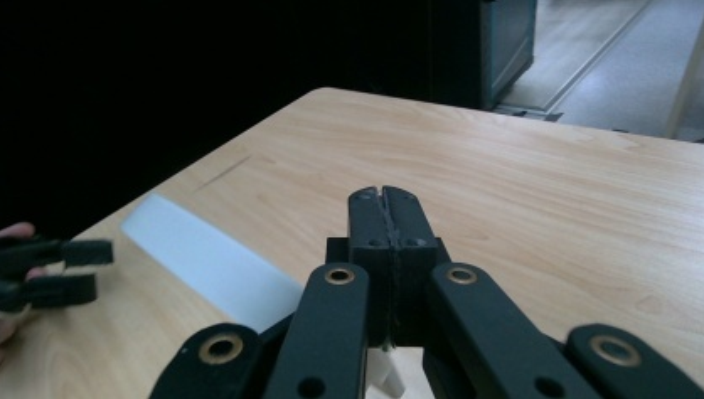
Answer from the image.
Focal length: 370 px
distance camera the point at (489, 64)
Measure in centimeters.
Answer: It's about 140.2 centimeters away.
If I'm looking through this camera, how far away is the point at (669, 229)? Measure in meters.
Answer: Somewhere near 0.254 meters.
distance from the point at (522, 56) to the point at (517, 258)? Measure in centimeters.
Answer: Around 174.2 centimeters, point to point.
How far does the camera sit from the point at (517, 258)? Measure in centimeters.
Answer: I'd estimate 26.6 centimeters.
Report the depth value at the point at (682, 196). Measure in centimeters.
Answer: Its depth is about 27.3 centimeters.
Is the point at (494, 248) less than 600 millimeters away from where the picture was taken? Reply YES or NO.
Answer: YES.
